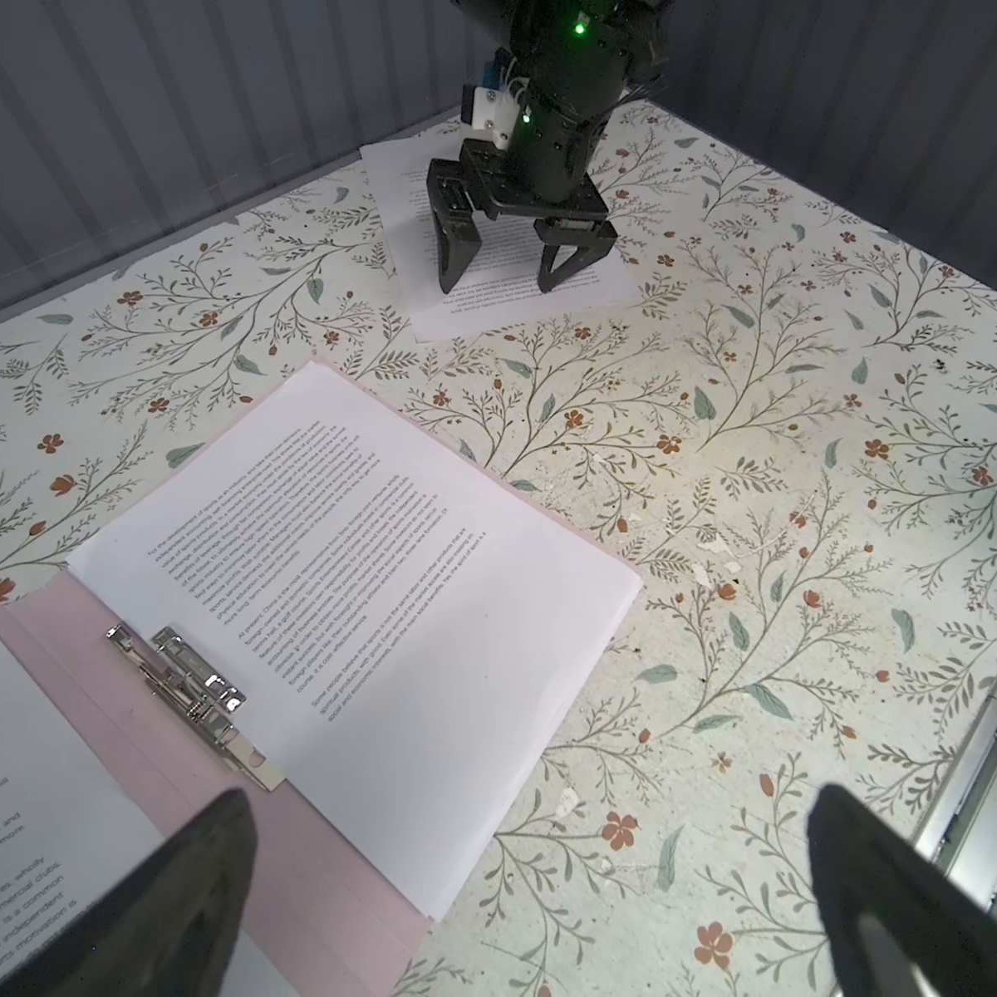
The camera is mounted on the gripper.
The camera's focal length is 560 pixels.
(1) sideways offset the pink folder near <76, 642> vs gripper
Tell me briefly.
Solution: 267 millimetres left or so.
(2) How far must the end effector move forward until its tips are level with the pink folder near <76, 642>? Answer in a sentence.
Solution: The pink folder near <76, 642> is 204 millimetres ahead.
